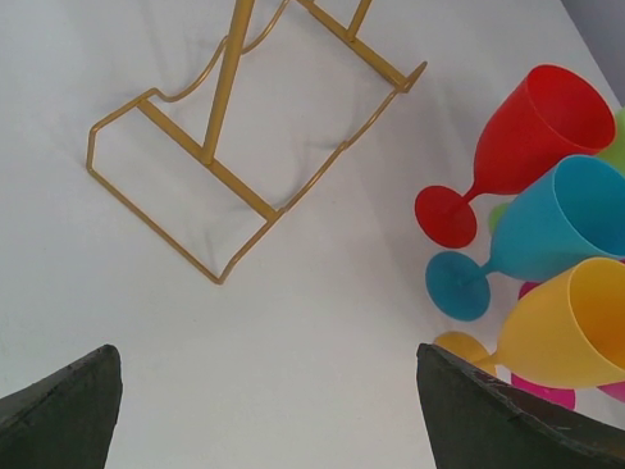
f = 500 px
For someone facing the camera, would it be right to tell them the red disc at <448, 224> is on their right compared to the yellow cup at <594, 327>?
yes
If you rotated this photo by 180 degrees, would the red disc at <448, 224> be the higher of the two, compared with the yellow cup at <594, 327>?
no
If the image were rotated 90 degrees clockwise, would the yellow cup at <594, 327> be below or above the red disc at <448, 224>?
below
